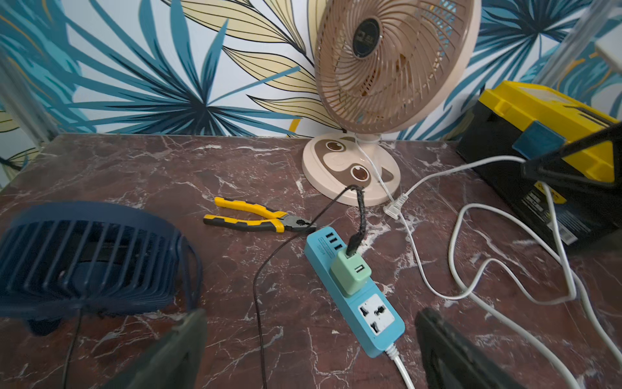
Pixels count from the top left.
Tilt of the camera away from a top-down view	45°
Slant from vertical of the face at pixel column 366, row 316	89°
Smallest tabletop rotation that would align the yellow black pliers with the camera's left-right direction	6°
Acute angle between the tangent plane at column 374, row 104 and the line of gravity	27°
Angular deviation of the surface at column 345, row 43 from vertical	1°
